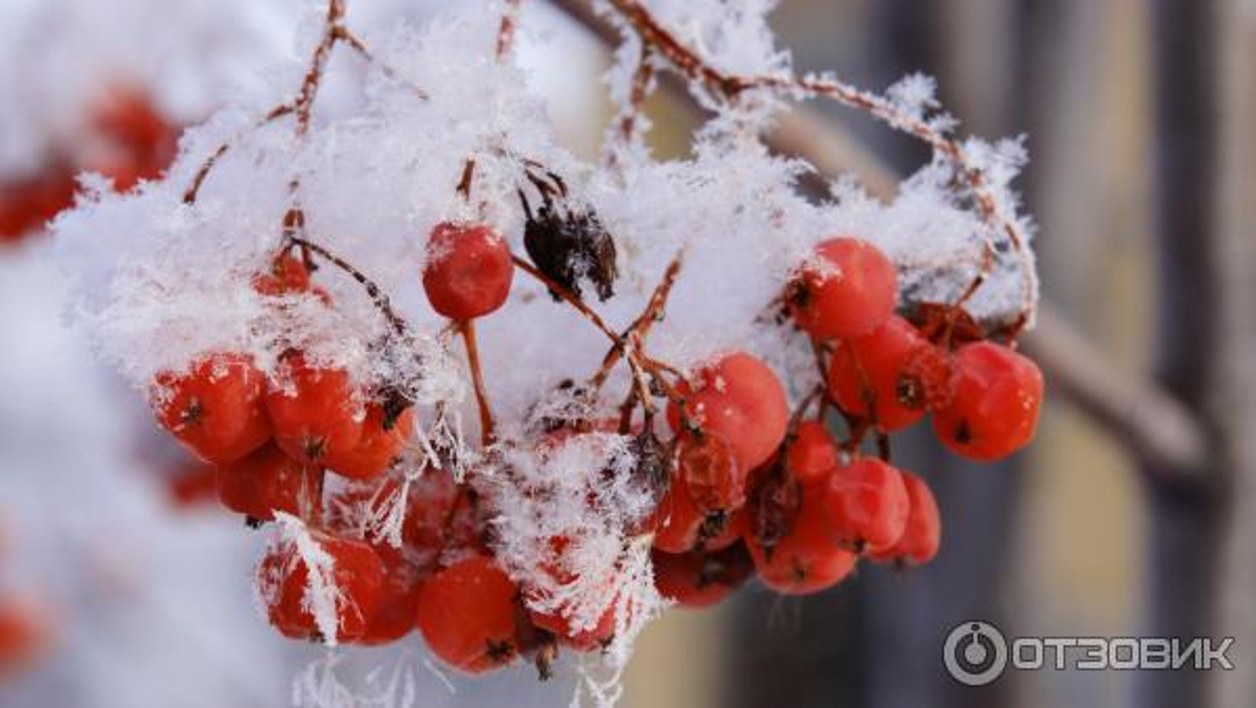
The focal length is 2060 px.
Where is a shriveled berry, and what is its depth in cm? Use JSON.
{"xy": [991, 403], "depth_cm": 18.0}
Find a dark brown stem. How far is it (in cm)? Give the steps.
Pixel: (643, 321)
Edges: (595, 390), (683, 250)
Apparent size = sqrt((683 - 595)^2 + (390 - 250)^2) = 165 px
Physical size: about 1.4 cm
Distance from the camera = focal length * physical size / apparent size = 2060 * 1.4 / 165 = 17.5 cm
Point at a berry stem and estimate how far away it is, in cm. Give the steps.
Pixel: (478, 384)
Edges: (465, 321), (488, 445)
Apparent size = sqrt((488 - 465)^2 + (445 - 321)^2) = 126 px
Physical size: about 1.0 cm
Distance from the camera = focal length * physical size / apparent size = 2060 * 1.0 / 126 = 16.3 cm
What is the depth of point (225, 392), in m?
0.16
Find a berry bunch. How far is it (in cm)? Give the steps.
Pixel: (687, 468)
Edges: (222, 499), (1033, 417)
Apparent size = sqrt((1033 - 222)^2 + (499 - 417)^2) = 815 px
Physical size: about 6.8 cm
Distance from the camera = focal length * physical size / apparent size = 2060 * 6.8 / 815 = 17.2 cm
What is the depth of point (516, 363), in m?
0.18
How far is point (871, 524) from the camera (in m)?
0.18
